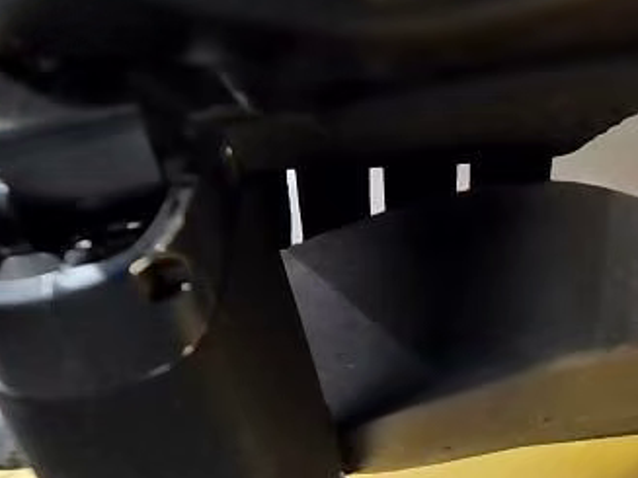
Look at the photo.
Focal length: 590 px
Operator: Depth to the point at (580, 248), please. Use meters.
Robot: I'd say 0.091 m.
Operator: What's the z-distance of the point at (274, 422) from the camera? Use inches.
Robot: About 2.6 in from the camera.
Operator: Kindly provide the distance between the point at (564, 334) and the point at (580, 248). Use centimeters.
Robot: 1.7 cm
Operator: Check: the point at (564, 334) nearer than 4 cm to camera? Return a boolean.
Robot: false
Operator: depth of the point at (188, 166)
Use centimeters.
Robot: I'd say 6.4 cm.
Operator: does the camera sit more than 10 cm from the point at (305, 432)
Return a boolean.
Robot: false
